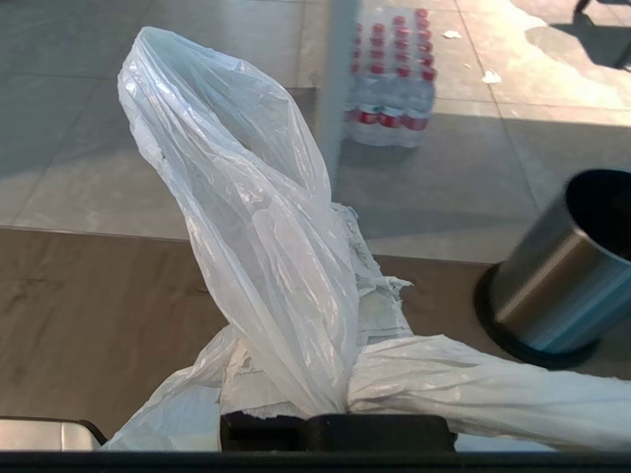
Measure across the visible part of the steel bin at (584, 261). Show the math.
Physical size ≈ 21.1 cm
Edge pixels: (544, 213), (629, 315)
Apparent size = sqrt((629 - 544)^2 + (315 - 213)^2) = 133 px
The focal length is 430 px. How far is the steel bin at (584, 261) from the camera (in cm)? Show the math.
Distance from the camera = focal length * physical size / apparent size = 430 * 21.1 / 133 = 68.2 cm
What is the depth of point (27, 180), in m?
1.048
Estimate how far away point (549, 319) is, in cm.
73.2
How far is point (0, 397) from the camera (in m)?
0.723
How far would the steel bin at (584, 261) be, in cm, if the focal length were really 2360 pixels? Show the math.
Distance from the camera = focal length * physical size / apparent size = 2360 * 21.1 / 133 = 374.4 cm
